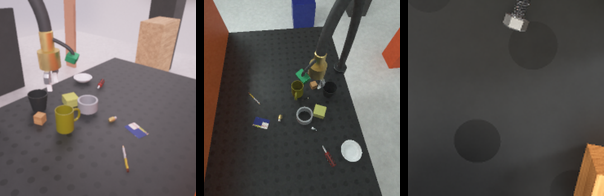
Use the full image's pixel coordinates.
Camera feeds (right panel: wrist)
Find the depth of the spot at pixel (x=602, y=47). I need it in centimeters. Approx. 25.9 centimeters
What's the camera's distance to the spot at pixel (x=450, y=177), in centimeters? Approx. 27.9 centimeters
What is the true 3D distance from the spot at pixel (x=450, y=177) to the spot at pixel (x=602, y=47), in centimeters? Approx. 9.7 centimeters
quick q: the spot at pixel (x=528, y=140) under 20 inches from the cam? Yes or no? Yes
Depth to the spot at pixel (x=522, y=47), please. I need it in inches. Approx. 10.2 inches
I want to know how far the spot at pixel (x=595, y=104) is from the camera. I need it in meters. Approx. 0.267 meters
